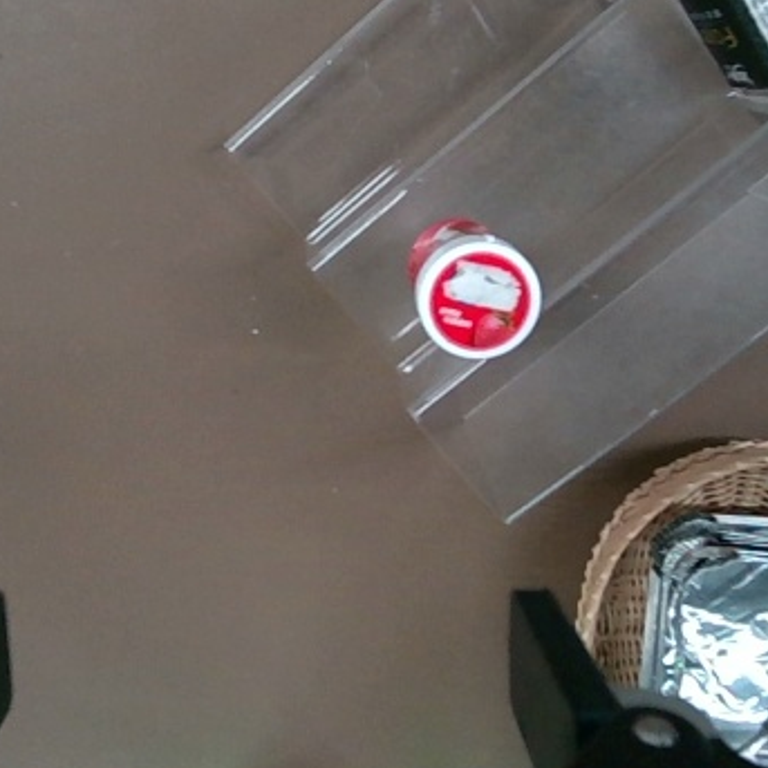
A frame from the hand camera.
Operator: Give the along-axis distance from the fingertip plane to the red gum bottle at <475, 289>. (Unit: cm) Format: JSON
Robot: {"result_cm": 23.3}
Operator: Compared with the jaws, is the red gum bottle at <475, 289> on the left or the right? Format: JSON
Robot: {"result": "right"}
